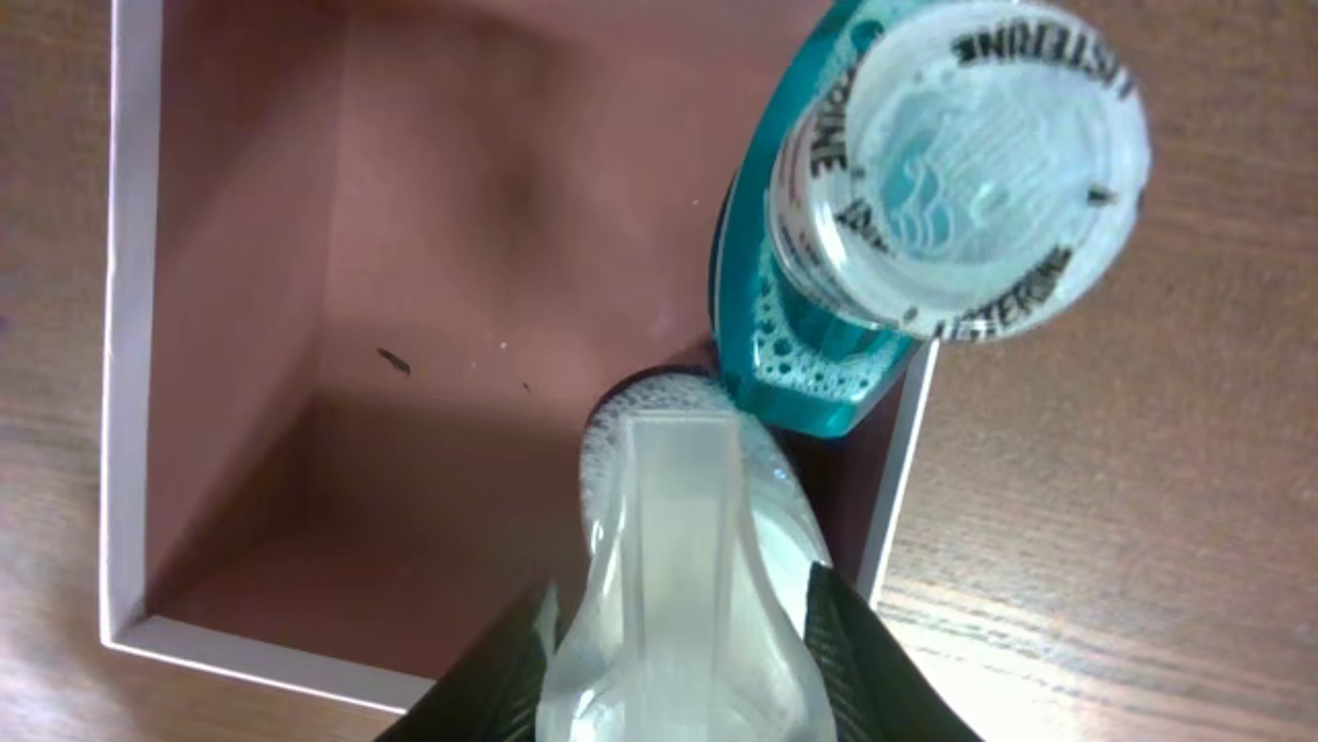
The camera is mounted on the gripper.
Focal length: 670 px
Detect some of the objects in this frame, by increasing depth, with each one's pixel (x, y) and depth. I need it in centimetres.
teal mouthwash bottle: [917, 174], 6.1 cm
white box: [377, 271], 24.7 cm

